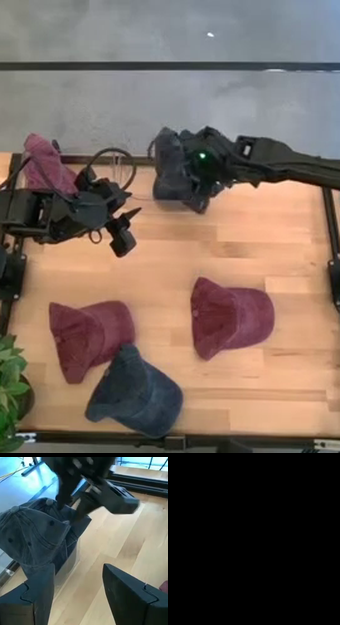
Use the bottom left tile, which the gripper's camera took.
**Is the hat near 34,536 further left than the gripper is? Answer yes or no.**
yes

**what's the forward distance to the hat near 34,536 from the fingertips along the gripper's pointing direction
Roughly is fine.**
8 in or so.

